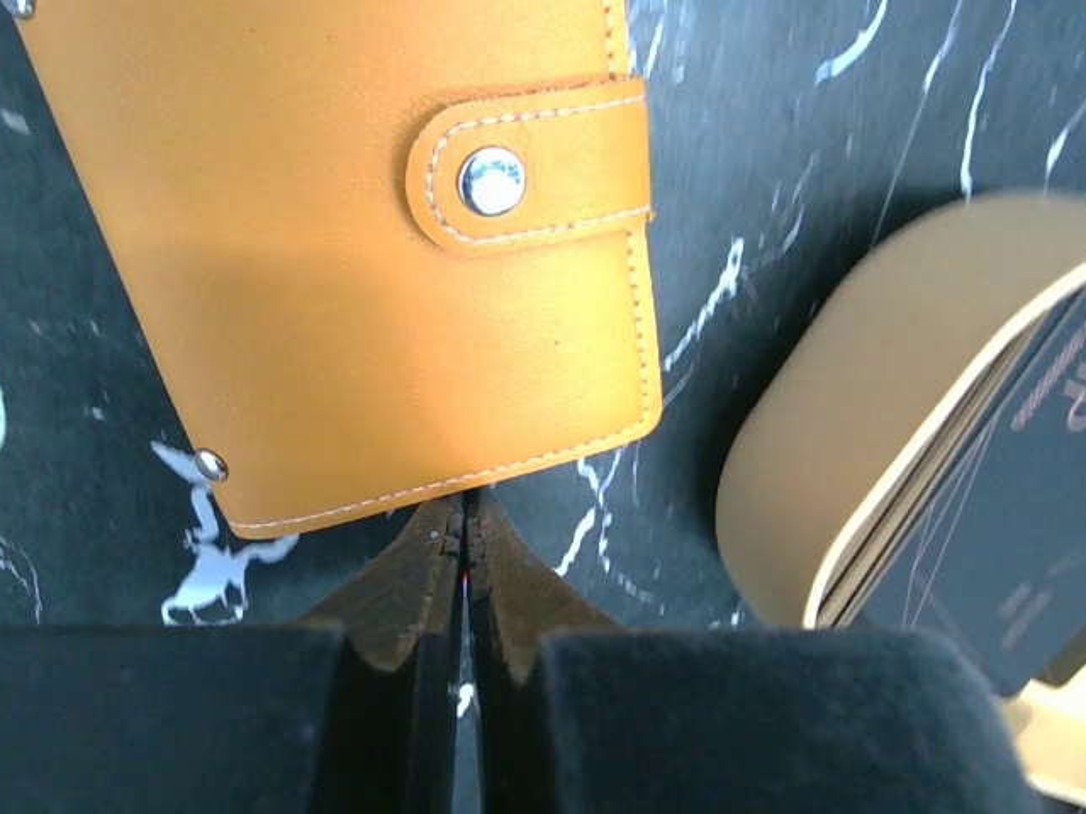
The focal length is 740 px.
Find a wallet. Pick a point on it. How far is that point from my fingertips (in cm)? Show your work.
Where the fingertips would meet: pixel (462, 501), depth: about 14.9 cm
Wallet: pixel (358, 165), depth: about 9.6 cm
Forward = object depth - fingertip depth = 9.6 - 14.9 = -5.3 cm
Right of the fingertips: about -1.3 cm
Down from the fingertips: about -5.0 cm
Total distance = sqrt(forward^2 + right^2 + down^2) = sqrt((-5.3)^2 + (-1.3)^2 + (-5.0)^2) = 7.4 cm
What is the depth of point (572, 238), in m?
0.107
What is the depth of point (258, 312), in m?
0.104
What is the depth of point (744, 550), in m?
0.140
